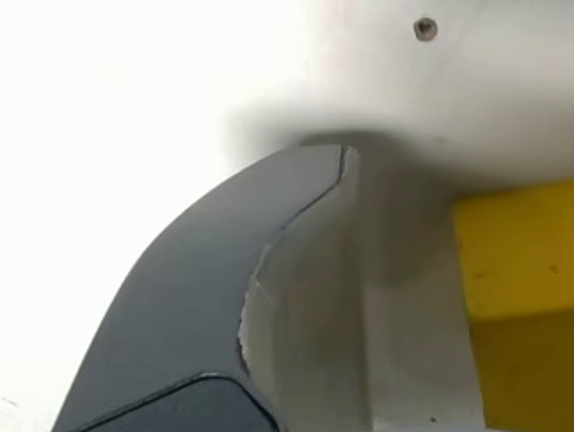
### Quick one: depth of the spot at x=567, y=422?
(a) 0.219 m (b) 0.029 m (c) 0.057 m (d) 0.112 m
d

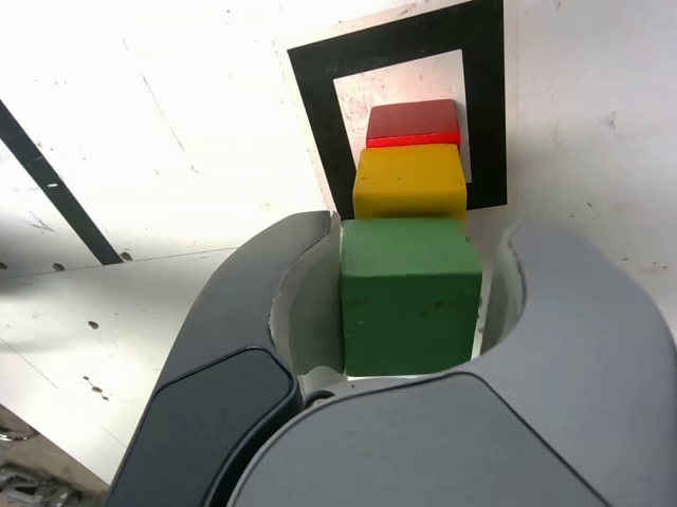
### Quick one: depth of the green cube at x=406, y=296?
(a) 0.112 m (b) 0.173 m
a

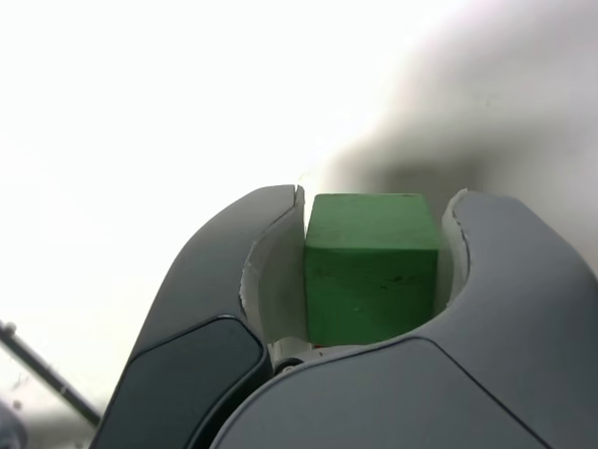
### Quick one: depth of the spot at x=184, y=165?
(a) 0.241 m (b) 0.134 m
a

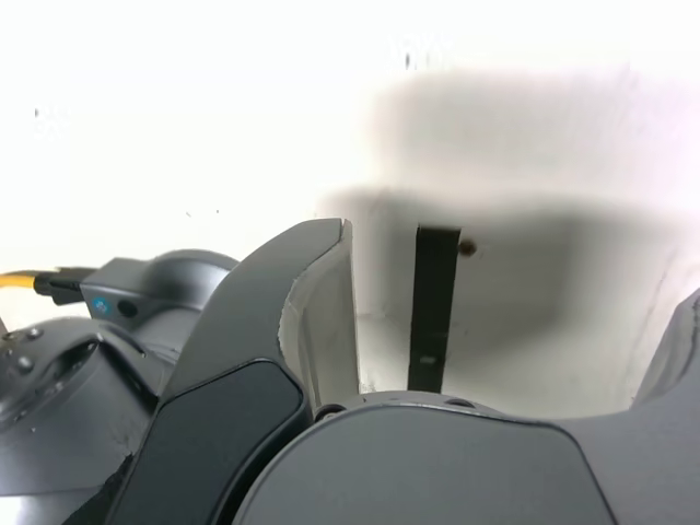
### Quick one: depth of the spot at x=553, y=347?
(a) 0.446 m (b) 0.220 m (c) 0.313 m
b

